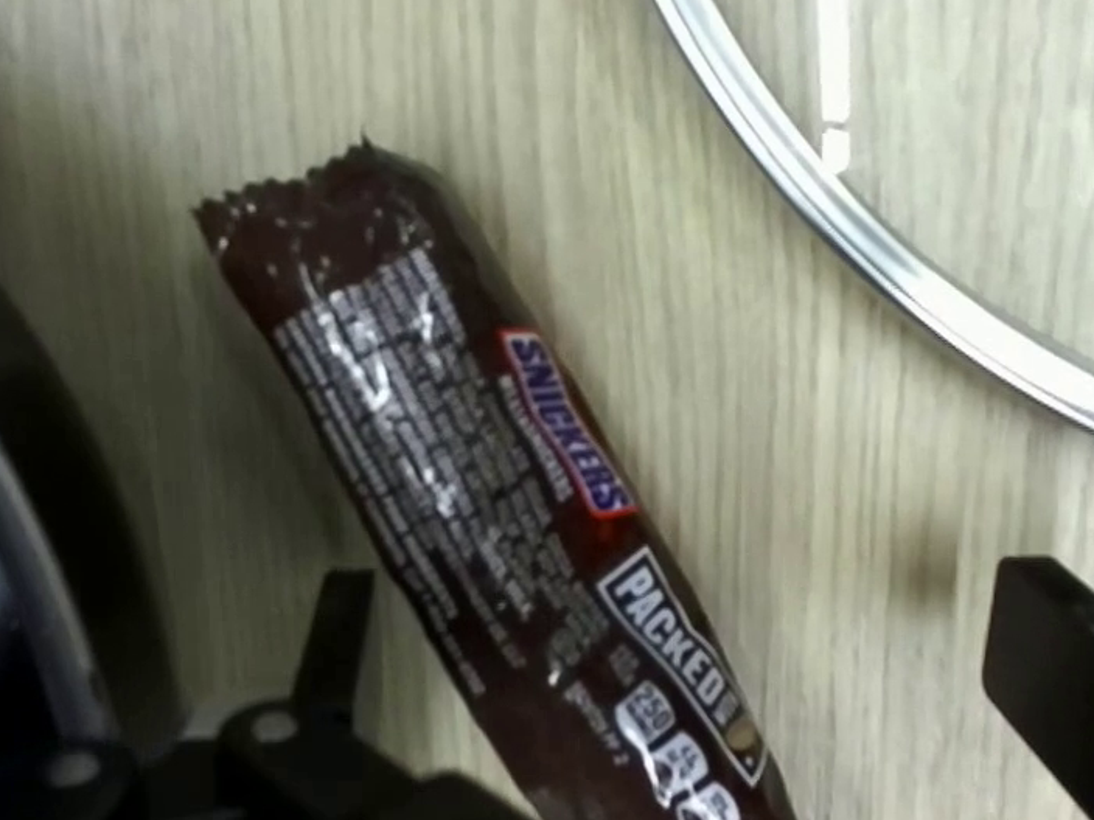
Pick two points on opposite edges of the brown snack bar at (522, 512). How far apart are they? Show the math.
Real size ≈ 3.5 cm
Endpoints: (399, 582), (612, 462)
Apparent size = √((612 − 399)² + (582 − 462)²) = 244 px
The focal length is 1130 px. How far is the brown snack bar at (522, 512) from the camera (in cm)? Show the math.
Depth = focal length × real size / apparent size = 1130 × 3.5 / 244 = 16.2 cm
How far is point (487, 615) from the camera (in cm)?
15.5
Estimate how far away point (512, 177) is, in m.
0.169
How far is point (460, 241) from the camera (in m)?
0.154
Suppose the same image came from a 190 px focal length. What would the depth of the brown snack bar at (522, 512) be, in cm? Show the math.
Depth = focal length × real size / apparent size = 190 × 3.5 / 244 = 2.7 cm
